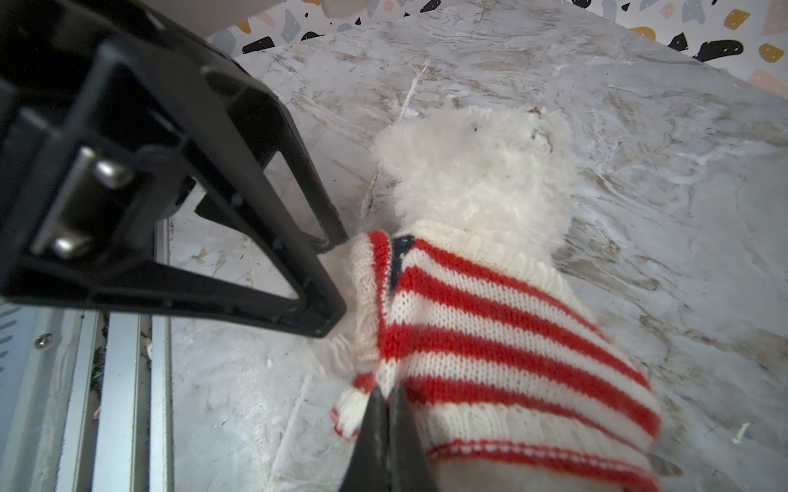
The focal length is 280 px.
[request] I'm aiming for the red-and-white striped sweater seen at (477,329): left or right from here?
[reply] right
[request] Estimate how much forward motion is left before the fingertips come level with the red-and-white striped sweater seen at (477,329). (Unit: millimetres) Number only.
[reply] 15
